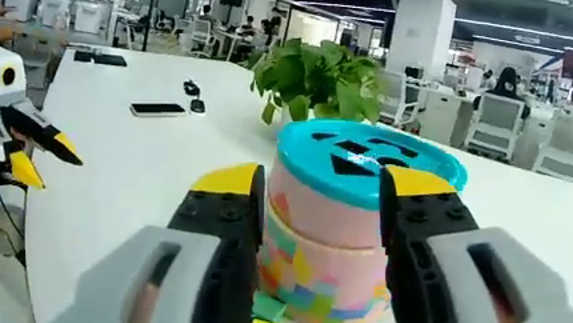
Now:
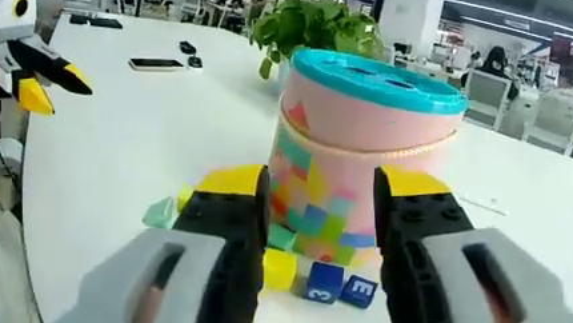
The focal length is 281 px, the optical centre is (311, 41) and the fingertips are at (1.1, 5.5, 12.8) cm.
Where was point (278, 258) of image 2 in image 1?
out of view
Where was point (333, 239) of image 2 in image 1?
[322, 313]
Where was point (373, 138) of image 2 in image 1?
[360, 237]
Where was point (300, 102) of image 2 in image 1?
[283, 193]
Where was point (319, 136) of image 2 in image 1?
[302, 231]
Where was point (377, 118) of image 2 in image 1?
[363, 220]
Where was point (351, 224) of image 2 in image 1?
[338, 302]
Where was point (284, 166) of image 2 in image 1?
[272, 246]
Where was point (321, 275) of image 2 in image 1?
out of view
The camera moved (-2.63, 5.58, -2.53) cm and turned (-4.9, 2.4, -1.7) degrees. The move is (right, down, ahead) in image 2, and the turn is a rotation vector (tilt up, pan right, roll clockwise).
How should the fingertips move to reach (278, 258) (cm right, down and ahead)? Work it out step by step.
Same point in image 1: out of view, so can't triangulate
Depth by eye: about 19.4 cm
Right of the camera: about -3.0 cm
Down from the camera: about 19.3 cm
Offset = (right, down, depth) - fingertips = (-3.0, 19.3, 19.4) - (1.1, 5.5, 12.8) = (-4.1, 13.8, 6.6) cm
Is that point where the fingertips would close? no
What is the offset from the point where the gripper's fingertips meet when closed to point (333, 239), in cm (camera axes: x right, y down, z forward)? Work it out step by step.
Same point in image 1: (322, 313)
Lens distortion: too large to triangulate
Depth by eye: about 22.2 cm
Right of the camera: about 2.2 cm
Down from the camera: about 19.2 cm
Offset = (right, down, depth) - fingertips = (2.2, 19.2, 22.2) - (1.1, 5.5, 12.8) = (1.1, 13.7, 9.4) cm
Is that point where the fingertips would close? no
